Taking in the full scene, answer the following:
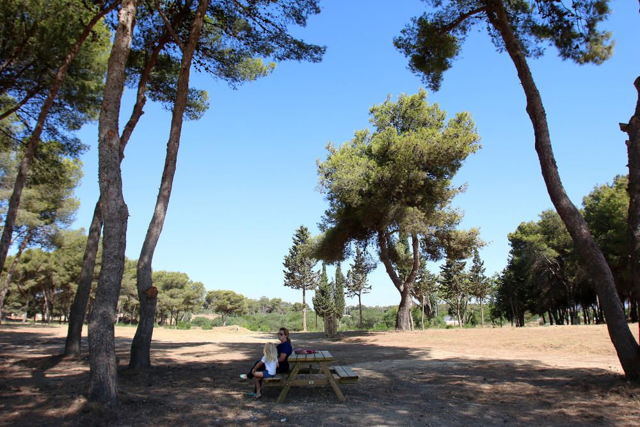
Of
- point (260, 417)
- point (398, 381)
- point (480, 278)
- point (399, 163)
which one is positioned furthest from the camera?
point (480, 278)

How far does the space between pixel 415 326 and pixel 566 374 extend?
42256 millimetres

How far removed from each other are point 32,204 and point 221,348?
1652 cm

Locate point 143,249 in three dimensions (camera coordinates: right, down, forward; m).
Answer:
(-3.24, 0.67, 7.18)

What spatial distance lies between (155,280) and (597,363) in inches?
2097

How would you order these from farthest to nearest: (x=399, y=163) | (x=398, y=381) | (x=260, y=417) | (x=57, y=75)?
(x=399, y=163), (x=57, y=75), (x=398, y=381), (x=260, y=417)

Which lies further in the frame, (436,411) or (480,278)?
(480,278)

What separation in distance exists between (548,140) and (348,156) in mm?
12496

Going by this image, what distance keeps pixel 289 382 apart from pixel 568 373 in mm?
4787

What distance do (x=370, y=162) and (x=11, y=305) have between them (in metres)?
54.6

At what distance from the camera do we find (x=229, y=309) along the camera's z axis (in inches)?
2709

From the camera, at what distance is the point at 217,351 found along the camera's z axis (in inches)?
432

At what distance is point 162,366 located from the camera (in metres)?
7.58

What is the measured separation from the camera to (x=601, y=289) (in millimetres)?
5578

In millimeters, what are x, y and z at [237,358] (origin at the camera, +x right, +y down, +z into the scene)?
(-1974, 3471, 9406)

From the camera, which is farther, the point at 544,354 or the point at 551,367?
the point at 544,354

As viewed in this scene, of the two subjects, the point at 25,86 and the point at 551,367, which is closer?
the point at 551,367

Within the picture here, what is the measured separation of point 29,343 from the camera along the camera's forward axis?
12289 millimetres

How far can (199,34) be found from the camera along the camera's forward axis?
26.7 feet

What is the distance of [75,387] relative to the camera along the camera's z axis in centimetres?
537

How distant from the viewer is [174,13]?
30.5 feet

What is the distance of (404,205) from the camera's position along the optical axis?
17.6m

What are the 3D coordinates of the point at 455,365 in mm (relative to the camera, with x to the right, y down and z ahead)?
(2760, 3093, 7992)
